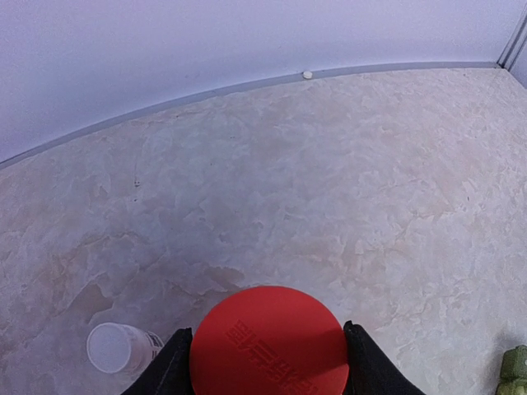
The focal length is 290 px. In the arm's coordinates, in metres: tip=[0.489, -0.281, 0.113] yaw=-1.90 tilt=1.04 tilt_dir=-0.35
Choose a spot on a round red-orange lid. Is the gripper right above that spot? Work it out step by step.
Round red-orange lid: at (269, 341)
Spot straight below the gripper: (268, 341)
Gap right in the picture ≈ -0.001 m
Gap up in the picture ≈ -0.001 m
Picture right, in the arm's axes = (cos(yaw), sin(yaw)) = (cos(-1.90), sin(-1.90)) = (-0.323, -0.946)
Picture up, in the arm's axes = (-sin(yaw), cos(yaw)) = (0.946, -0.323)
Move = gap right × picture right + gap up × picture up = -0.001 × (-0.323, -0.946) + (-0.001) × (0.946, -0.323) = (-0.001, 0.001) m
New position = tip + move = (0.489, -0.281) + (-0.001, 0.001) = (0.488, -0.280) m
Length of the move = √((-0.001)² + 0.001²) = 0.001 m
Lined up (within 0.02 m)? 0.001 < 0.02, so yes
